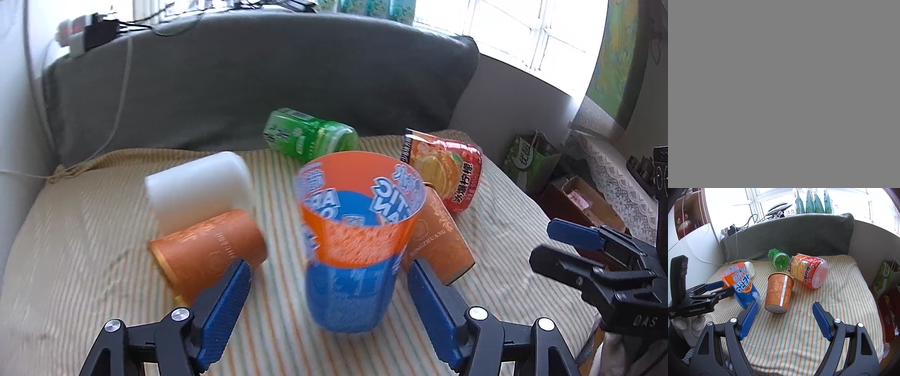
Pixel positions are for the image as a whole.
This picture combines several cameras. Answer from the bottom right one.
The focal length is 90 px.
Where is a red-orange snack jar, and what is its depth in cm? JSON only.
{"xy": [808, 272], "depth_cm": 20.6}
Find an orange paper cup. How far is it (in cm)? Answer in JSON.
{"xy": [779, 292], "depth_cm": 19.2}
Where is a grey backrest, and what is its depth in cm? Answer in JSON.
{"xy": [798, 235], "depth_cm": 37.7}
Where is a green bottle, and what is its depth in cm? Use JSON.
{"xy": [779, 259], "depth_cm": 32.4}
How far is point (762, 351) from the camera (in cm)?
14.1
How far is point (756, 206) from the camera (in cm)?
87.0
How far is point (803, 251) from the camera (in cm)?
42.2
